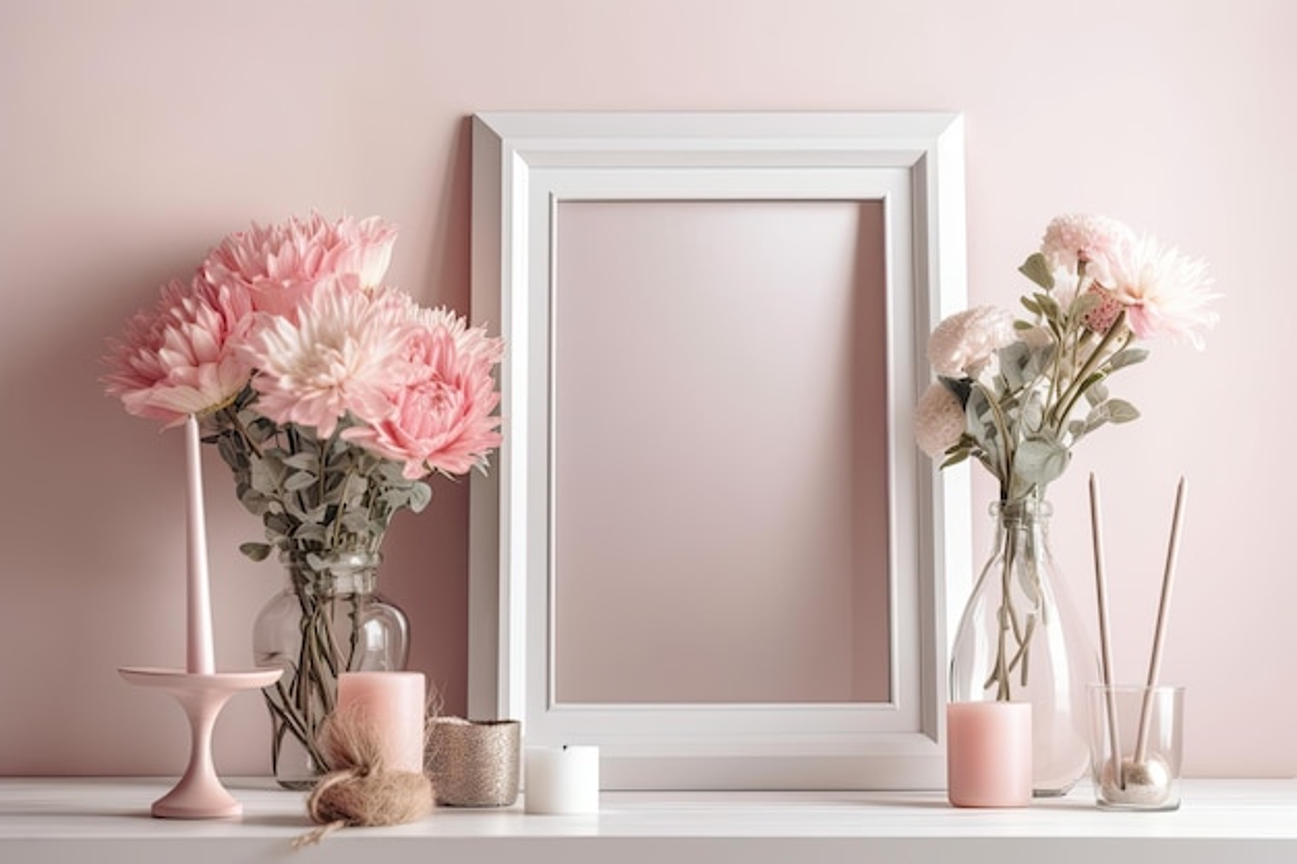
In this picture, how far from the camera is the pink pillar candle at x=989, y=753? 5.5 feet
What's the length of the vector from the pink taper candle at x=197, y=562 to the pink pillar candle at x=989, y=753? 1.9 feet
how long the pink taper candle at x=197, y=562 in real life 0.6 feet
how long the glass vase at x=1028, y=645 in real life 0.7 feet
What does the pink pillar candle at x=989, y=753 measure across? 0.2 feet
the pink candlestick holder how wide 0.3 feet
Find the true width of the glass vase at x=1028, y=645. 0.3 feet
